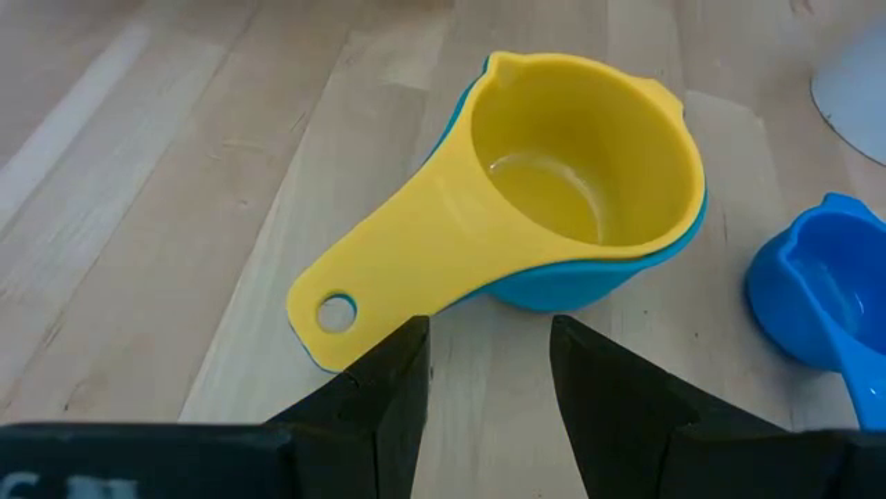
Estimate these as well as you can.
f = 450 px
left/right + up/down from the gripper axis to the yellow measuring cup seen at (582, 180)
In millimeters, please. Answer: right: 46 millimeters / up: 20 millimeters
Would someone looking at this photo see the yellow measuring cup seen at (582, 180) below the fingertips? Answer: no
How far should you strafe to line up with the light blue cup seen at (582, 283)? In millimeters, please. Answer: right: 31 millimeters
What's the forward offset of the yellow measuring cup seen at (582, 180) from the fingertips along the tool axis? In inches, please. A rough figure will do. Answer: approximately 4 inches
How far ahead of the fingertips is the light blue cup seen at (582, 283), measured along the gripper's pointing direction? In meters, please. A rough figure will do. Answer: approximately 0.03 meters
